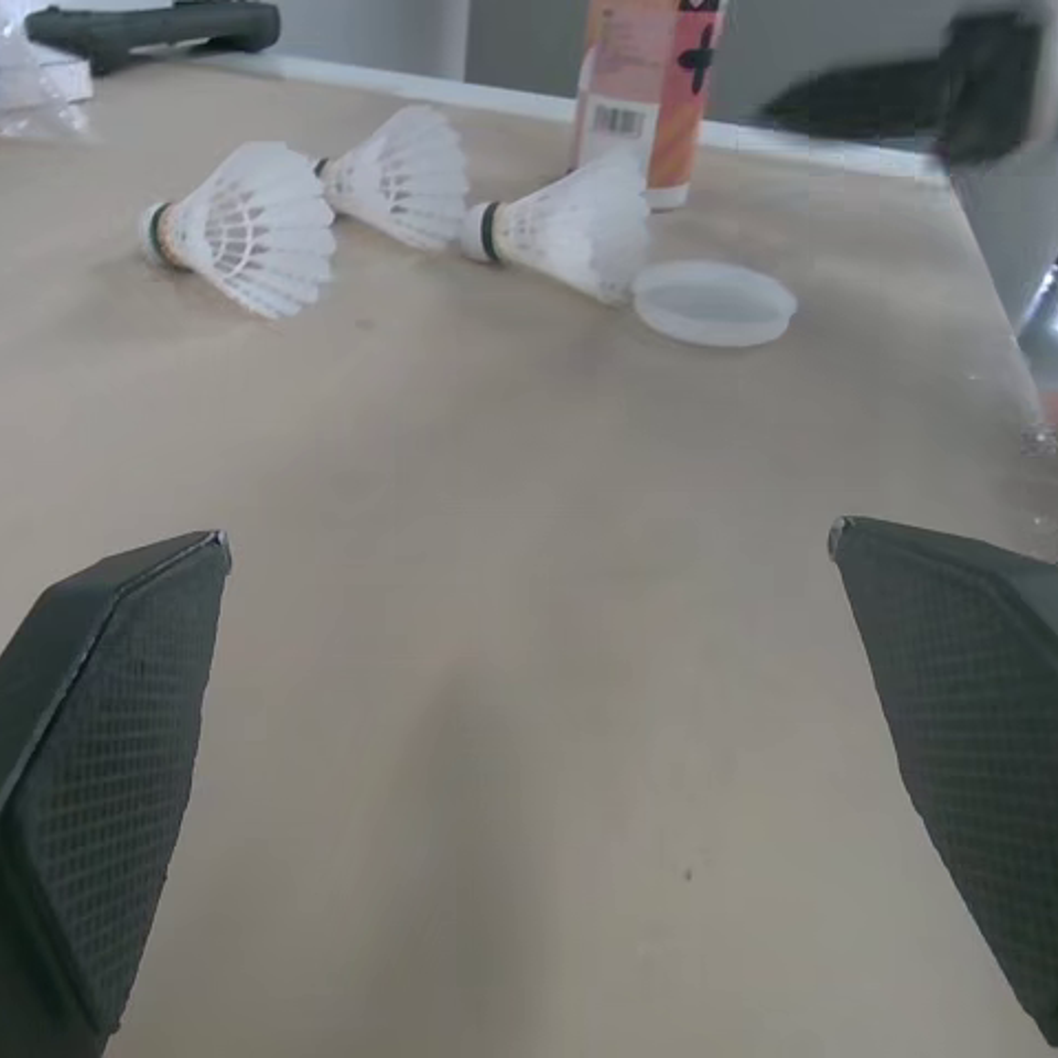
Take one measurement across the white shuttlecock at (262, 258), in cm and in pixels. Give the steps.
True span ≈ 5.6 cm
Edge pixels: (208, 176), (298, 312)
Apparent span = √((298 - 208)² + (312 - 176)²) = 163 px
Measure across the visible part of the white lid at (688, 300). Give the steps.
True span ≈ 6.8 cm
Edge pixels: (632, 293), (792, 313)
Apparent span = √((792 - 632)² + (313 - 293)²) = 161 px
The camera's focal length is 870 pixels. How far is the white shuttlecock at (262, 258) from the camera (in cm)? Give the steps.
Distance = focal length × true span / apparent span = 870 × 5.6 / 163 = 29.9 cm
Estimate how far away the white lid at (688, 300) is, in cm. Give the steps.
Distance = focal length × true span / apparent span = 870 × 6.8 / 161 = 36.7 cm
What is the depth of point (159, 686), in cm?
7.7
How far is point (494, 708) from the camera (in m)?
0.18
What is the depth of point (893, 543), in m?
0.09
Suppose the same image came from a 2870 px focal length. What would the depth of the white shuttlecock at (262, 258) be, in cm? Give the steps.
Distance = focal length × true span / apparent span = 2870 × 5.6 / 163 = 98.6 cm
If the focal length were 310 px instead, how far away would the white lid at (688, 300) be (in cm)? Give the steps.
Distance = focal length × true span / apparent span = 310 × 6.8 / 161 = 13.1 cm
